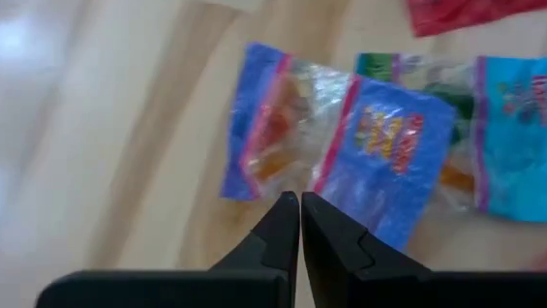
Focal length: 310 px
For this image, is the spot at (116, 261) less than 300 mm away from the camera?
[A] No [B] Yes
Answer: B
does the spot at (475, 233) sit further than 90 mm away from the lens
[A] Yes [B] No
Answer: A
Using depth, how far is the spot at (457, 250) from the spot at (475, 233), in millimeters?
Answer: 11 mm
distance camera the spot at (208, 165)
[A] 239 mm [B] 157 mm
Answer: B
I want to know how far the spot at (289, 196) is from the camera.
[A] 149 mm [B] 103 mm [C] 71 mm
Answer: B
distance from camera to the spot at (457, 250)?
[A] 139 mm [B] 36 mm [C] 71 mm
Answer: A
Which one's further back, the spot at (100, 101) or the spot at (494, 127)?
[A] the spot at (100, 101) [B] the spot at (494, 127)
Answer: A
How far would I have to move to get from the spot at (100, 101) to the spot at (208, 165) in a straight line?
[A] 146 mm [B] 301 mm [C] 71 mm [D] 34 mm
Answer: C
